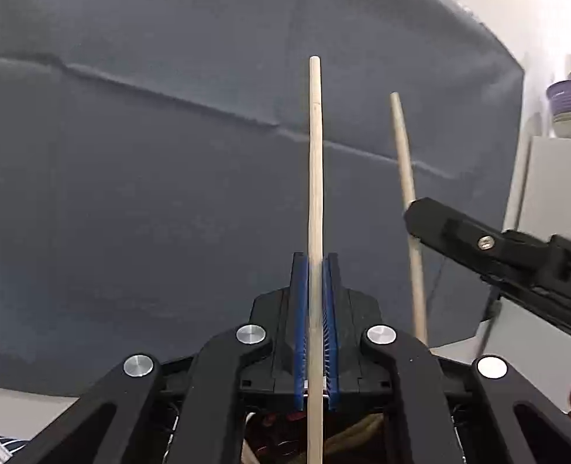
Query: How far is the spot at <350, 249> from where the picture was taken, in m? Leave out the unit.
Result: 0.432
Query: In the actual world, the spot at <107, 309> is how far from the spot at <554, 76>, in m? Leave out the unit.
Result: 1.118
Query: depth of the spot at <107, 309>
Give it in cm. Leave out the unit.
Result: 29.8
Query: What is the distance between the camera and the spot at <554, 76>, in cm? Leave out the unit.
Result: 73.2
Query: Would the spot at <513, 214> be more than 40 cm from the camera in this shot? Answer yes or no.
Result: Yes
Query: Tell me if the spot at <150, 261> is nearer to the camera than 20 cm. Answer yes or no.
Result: No
